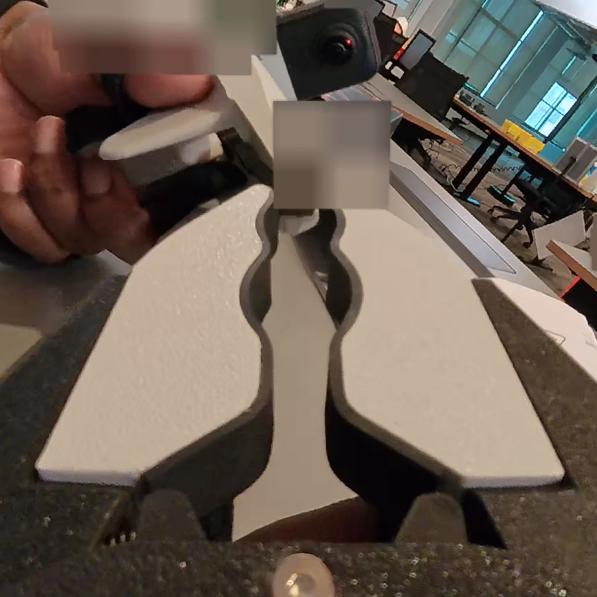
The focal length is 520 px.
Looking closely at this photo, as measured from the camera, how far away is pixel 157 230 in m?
0.218

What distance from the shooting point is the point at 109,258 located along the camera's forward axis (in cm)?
26.9

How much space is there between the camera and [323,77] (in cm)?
25.9

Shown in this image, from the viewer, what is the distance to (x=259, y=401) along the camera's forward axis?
75 mm

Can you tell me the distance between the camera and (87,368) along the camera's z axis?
0.079 meters

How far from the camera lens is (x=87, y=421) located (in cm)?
7.2

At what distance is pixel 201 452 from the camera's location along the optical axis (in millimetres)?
69

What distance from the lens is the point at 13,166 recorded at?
20.4 centimetres

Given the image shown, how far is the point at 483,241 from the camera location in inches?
28.40
